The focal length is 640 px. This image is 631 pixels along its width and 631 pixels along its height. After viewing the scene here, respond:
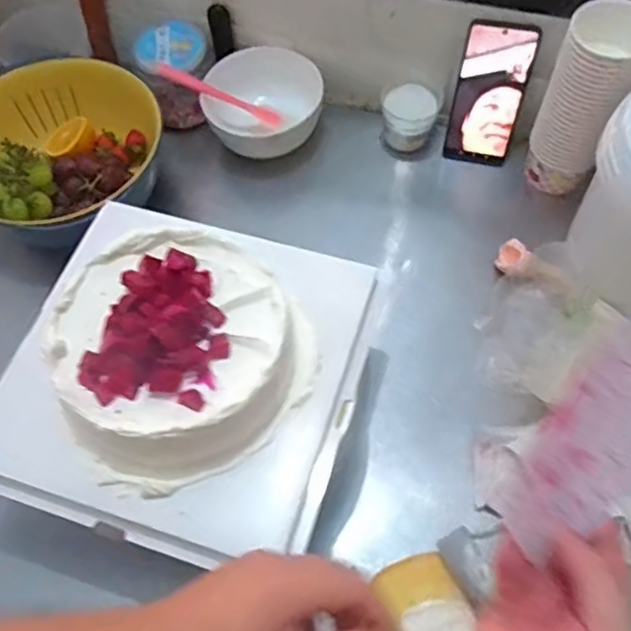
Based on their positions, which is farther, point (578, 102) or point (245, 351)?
point (578, 102)

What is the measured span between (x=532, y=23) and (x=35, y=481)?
2.198 feet

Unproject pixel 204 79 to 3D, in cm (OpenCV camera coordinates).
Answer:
(-13.9, -29.6, 81.0)

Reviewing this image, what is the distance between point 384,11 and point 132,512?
636 millimetres

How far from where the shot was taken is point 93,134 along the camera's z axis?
79.7 centimetres

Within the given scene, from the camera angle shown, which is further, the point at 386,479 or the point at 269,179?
the point at 269,179

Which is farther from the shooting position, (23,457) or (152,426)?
(23,457)

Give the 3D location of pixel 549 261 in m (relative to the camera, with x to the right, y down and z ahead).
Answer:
(0.253, -0.058, 0.703)

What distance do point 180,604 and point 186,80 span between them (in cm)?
66.6

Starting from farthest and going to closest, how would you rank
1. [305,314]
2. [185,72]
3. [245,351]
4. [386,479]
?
1. [185,72]
2. [386,479]
3. [305,314]
4. [245,351]

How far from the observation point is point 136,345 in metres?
0.461

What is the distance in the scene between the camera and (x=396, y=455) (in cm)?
64.6

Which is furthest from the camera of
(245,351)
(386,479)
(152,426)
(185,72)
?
(185,72)

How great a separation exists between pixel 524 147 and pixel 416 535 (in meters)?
0.472

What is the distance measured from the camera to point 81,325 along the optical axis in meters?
0.483

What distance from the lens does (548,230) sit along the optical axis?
2.619 feet

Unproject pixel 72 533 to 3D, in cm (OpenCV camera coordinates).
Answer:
(-26.6, 23.9, 68.6)

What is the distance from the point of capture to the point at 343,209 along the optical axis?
35.06 inches

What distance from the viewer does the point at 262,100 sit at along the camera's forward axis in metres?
0.822

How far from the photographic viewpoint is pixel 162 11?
86.6 centimetres

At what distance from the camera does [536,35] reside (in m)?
0.711

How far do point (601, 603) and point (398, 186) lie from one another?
63.3 centimetres

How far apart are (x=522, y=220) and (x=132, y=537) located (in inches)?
23.15
